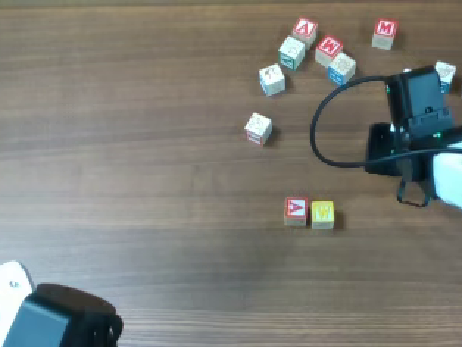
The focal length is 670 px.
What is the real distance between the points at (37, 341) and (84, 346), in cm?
3.4
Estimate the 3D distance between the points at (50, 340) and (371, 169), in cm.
54.5
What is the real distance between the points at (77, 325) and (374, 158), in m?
0.528
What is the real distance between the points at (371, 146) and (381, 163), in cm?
2.7
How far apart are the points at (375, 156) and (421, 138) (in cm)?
16.7
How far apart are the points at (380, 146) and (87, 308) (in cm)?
52.2
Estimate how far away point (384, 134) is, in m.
0.870
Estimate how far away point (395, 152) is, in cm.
83.0
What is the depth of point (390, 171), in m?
0.881
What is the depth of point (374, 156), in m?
0.875
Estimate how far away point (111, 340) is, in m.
0.593
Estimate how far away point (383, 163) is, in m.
0.878
